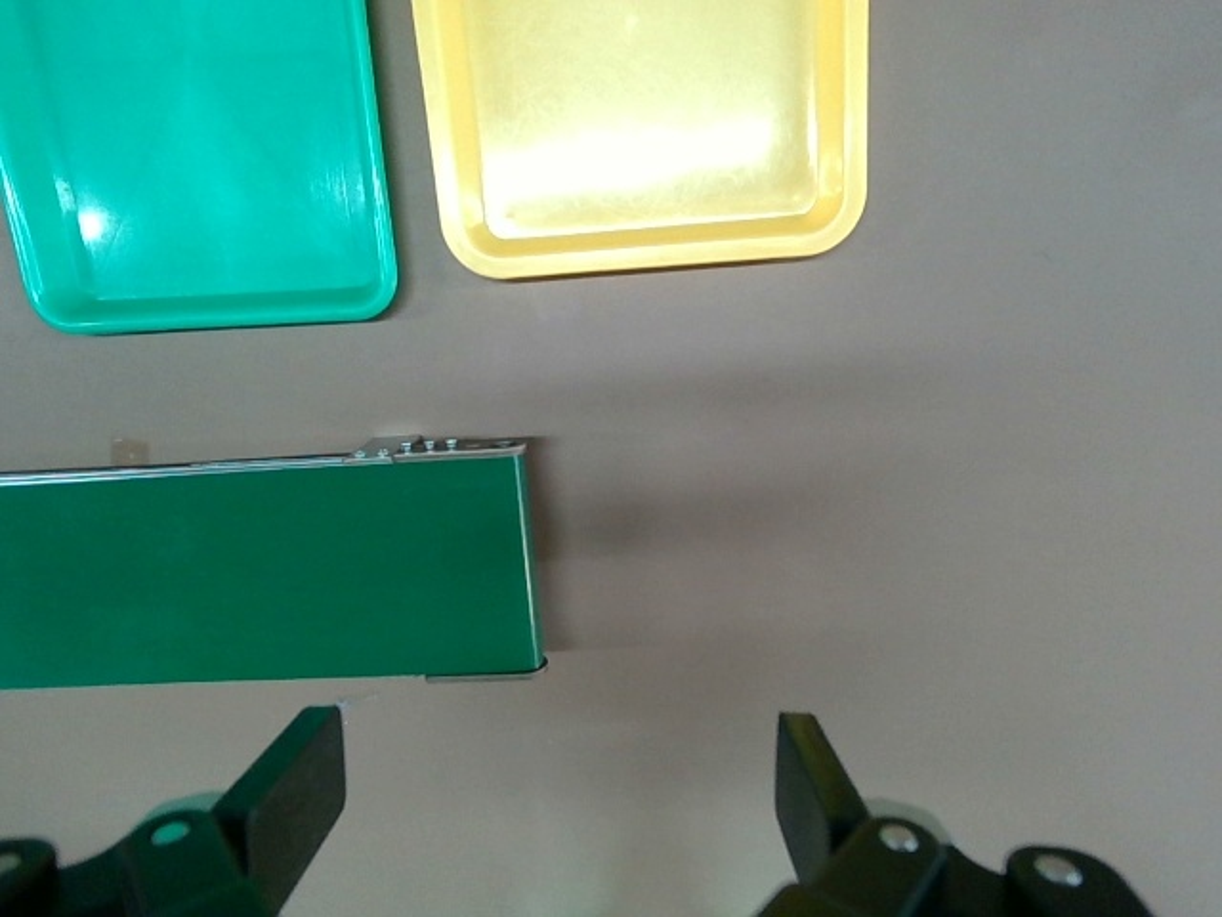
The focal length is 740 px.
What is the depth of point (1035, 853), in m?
0.101
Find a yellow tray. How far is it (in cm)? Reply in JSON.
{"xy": [625, 134], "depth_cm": 47.1}
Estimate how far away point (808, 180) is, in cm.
47.4
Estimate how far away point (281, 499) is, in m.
0.473
